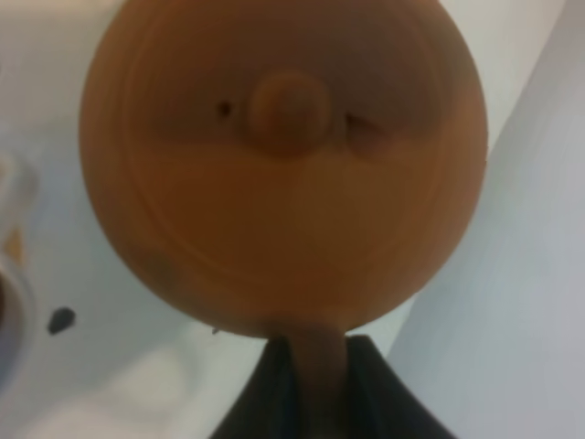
Input: How far away from the viewer does the spot at pixel column 335, row 366 sit in centimeters?
Output: 10.2
Input: How far away from the viewer does the spot at pixel column 1, row 91 sit in centimeters?
Output: 15.1
Input: How far away from the viewer does the spot at pixel column 199, row 42 sit in centimeters?
Output: 13.4
